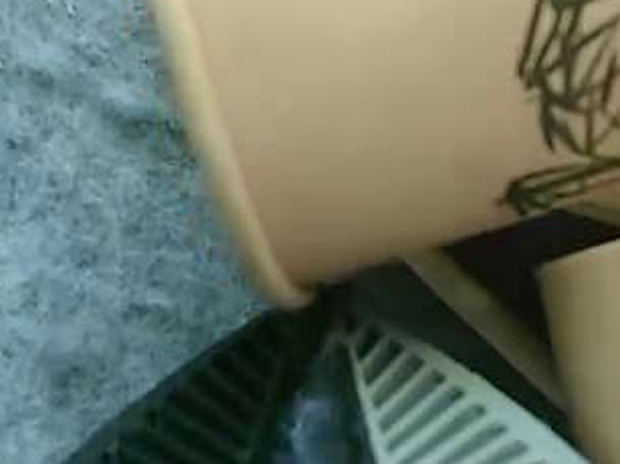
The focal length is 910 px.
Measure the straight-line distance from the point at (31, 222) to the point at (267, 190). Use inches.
2.8 in
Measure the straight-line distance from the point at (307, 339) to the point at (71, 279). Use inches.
1.6 in
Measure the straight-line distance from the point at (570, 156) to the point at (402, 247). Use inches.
0.8 in
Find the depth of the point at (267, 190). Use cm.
8.4 cm
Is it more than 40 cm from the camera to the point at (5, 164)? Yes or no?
no
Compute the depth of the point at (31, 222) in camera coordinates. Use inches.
5.7 in
